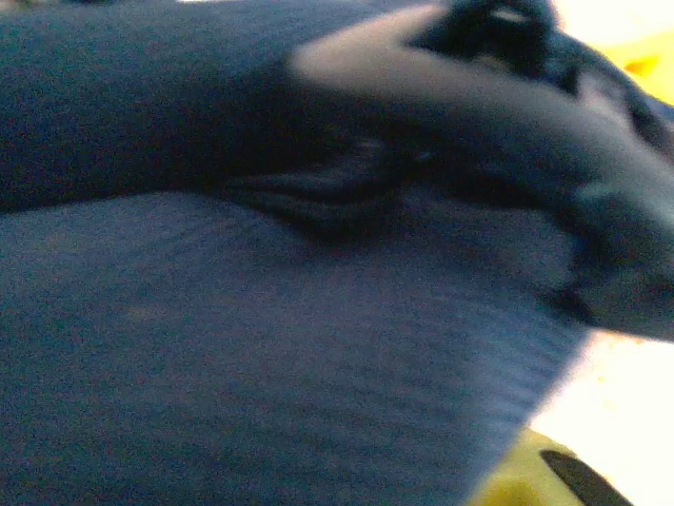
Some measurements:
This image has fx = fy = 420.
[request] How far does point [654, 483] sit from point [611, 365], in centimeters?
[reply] They're about 14.2 centimetres apart.
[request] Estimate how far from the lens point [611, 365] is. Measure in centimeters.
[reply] Depth: 50.7 centimetres.
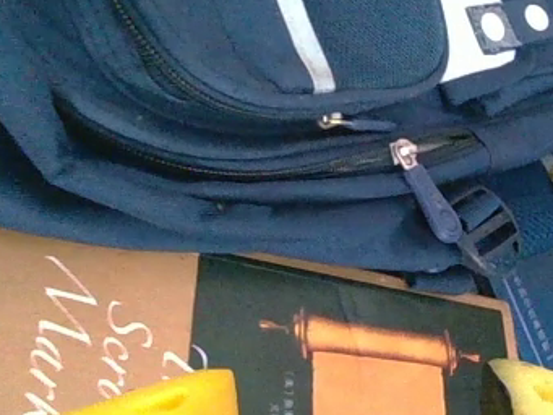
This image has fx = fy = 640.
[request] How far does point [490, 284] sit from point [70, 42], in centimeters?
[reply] They're about 20.4 centimetres apart.
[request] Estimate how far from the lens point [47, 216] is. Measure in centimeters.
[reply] Depth: 17.3 centimetres.
